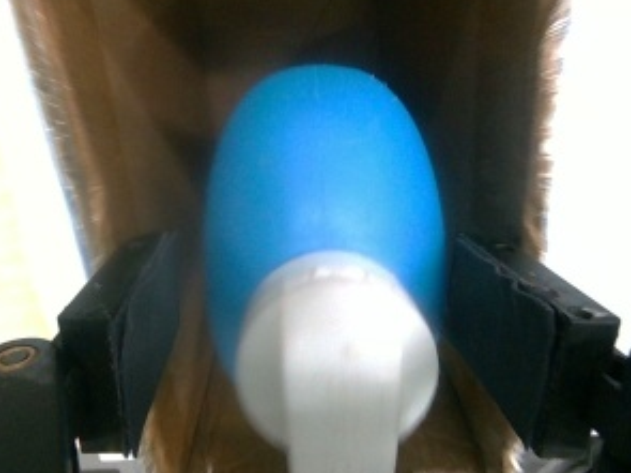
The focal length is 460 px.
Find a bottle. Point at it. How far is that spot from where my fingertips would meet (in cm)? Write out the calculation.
Where the fingertips would meet: pixel (307, 258), depth ~ 11.2 cm
Bottle: pixel (326, 230), depth ~ 7.1 cm
Forward = object depth - fingertip depth = 7.1 - 11.2 = -4.1 cm
Right of the fingertips ~ -0.1 cm
Down from the fingertips ~ -0.7 cm
Distance = sqrt(forward**2 + right**2 + down**2) = sqrt((-4.1)**2 + (-0.1)**2 + (-0.7)**2) = 4.2 cm
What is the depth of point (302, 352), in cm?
6.1
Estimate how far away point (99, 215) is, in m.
0.102
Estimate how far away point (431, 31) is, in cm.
15.0
